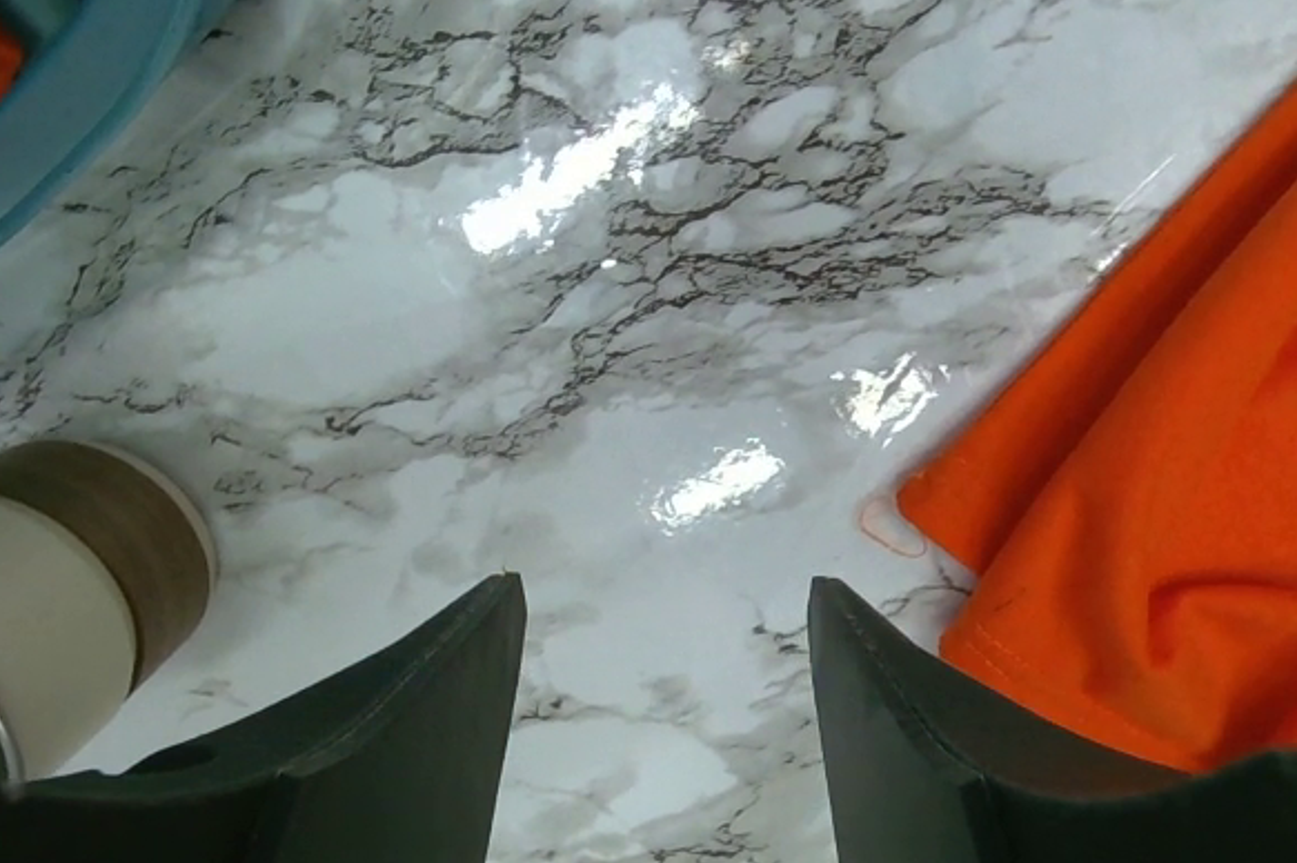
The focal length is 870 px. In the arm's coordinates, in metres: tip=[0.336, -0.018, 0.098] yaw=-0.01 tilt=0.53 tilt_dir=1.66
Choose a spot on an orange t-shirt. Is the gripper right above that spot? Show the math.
Orange t-shirt: pixel (1177, 499)
Spot straight below the gripper: (696, 450)
Error right in the image ≈ 0.116 m
Error up in the image ≈ -0.005 m
Image right, in the arm's axes = (cos(yaw), sin(yaw)) = (cos(-0.01), sin(-0.01)) = (1.000, -0.010)
Image up, in the arm's axes = (-sin(yaw), cos(yaw)) = (0.010, 1.000)
Move = error right · image right + error up · image up = 0.116 · (1.000, -0.010) + (-0.005) · (0.010, 1.000) = (0.116, -0.006) m
Target = tip + move = (0.336, -0.018) + (0.116, -0.006) = (0.452, -0.024) m
Length of the move = √(0.116² + (-0.006)²) = 0.116 m
Lined up (within 0.02 m)? 0.116 ≥ 0.02, so no
